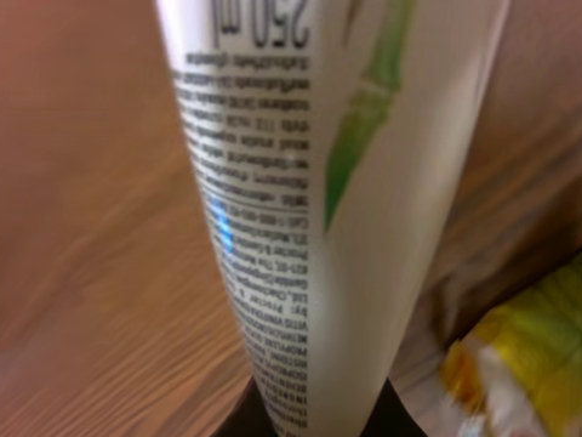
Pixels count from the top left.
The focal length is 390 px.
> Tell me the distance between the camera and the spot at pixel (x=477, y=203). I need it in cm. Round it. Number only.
15
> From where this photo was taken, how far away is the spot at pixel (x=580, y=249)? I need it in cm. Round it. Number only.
14
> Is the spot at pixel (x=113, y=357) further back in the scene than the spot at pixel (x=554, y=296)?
yep
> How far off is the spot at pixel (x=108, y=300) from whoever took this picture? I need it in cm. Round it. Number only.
24
